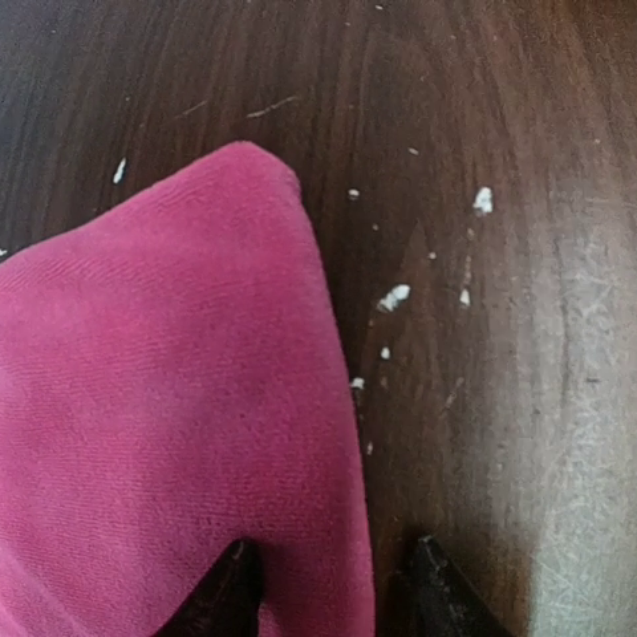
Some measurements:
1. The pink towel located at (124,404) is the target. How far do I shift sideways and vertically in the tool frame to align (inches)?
The gripper should go 2.1 inches left and 1.0 inches up.
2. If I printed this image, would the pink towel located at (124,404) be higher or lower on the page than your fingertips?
In the image, the pink towel located at (124,404) appears higher than the fingertips.
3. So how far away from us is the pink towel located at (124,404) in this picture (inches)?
4.2 inches from the camera.
